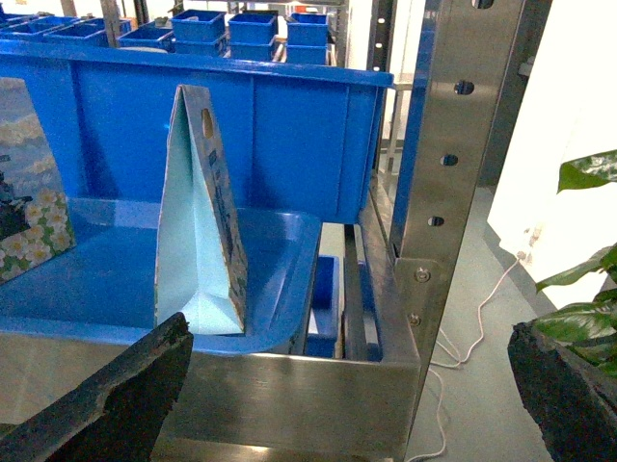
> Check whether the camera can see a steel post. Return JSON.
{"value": true}
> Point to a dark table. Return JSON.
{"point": null}
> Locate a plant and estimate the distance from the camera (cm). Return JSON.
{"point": [580, 322], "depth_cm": 88.6}
